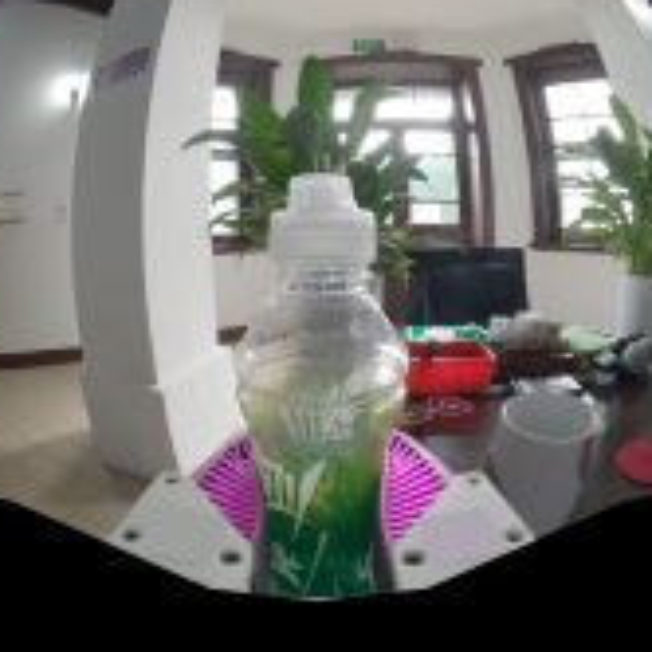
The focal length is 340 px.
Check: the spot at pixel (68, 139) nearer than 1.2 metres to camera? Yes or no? No.
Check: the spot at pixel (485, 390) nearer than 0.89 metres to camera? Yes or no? Yes.
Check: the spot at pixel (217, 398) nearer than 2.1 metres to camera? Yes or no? Yes.
